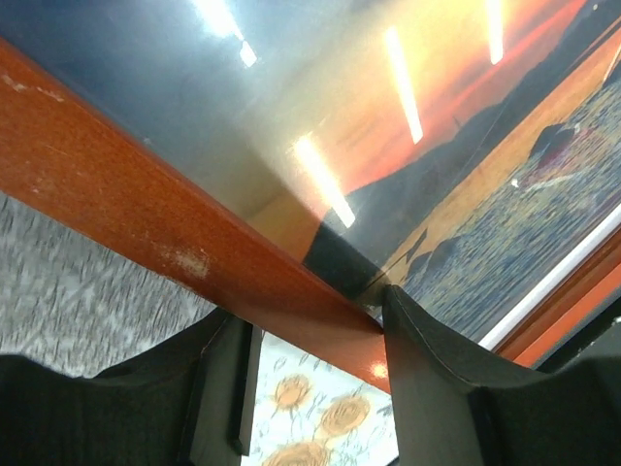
(1) Looking at this photo, what's the depth of the spot at [189, 52]?
A) 4 in
B) 9 in
Solution: A
(2) how far away is the rail at [111, 184] from the camera in this shot
A) 2 in
B) 1 in
C) 3 in
Solution: C
(3) Work out how far the spot at [129, 156] is from the camera's viewpoint.
A) 2 in
B) 3 in
Solution: B
(4) Can you tell me whether the spot at [149, 328] or the spot at [475, 190] is closer to the camera?
A) the spot at [149, 328]
B) the spot at [475, 190]
Solution: B
(5) Compute the depth of the spot at [108, 51] in camera coordinates.
A) 4 in
B) 12 in
C) 8 in
D) 6 in
Solution: A
(6) Distance of the spot at [435, 384] from the lens?
A) 3 in
B) 2 in
C) 9 in
D) 5 in
Solution: A
